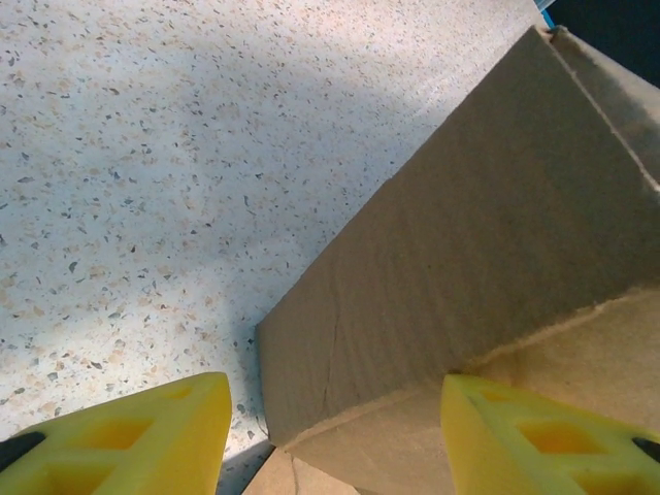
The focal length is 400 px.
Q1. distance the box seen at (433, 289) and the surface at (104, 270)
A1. Approximately 0.137 m.

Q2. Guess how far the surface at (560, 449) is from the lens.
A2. Approximately 0.070 m.

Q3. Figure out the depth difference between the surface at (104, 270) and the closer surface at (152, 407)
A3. Approximately 0.093 m.

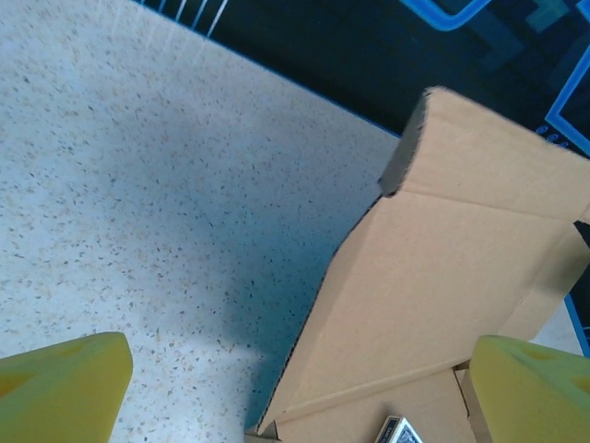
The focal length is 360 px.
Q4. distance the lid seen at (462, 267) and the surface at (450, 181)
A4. Approximately 0.092 m.

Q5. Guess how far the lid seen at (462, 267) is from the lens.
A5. Approximately 0.257 m.

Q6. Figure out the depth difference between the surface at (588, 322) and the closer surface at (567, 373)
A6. Approximately 0.626 m.

